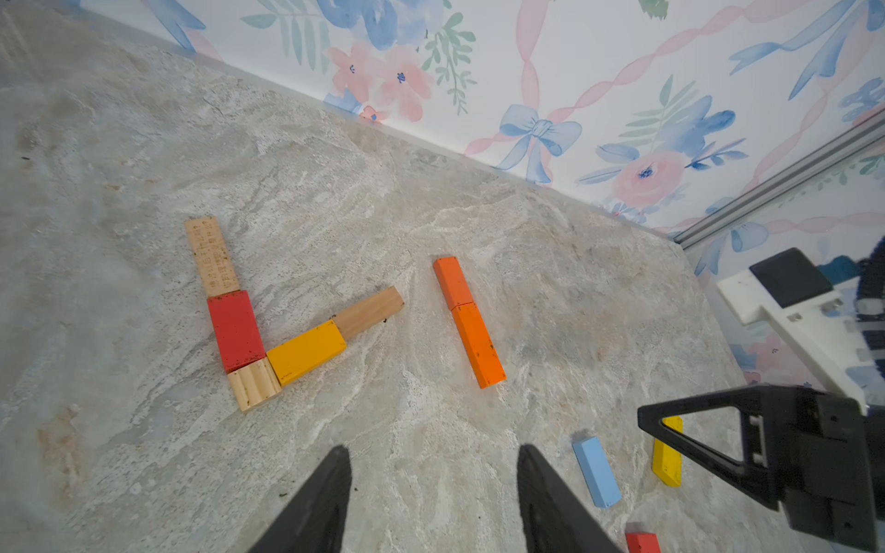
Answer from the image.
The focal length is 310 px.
Looking through the camera, the marble table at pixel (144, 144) is about 303 millimetres away.
The estimated length of the red block at pixel (235, 331) is 61 millimetres.
Taking its longest dimension, the long wooden bar at pixel (212, 257) measures about 73 millimetres.
Given the plain wooden bar at pixel (369, 311) and the yellow block at pixel (307, 352), the farther one from the lens is the plain wooden bar.
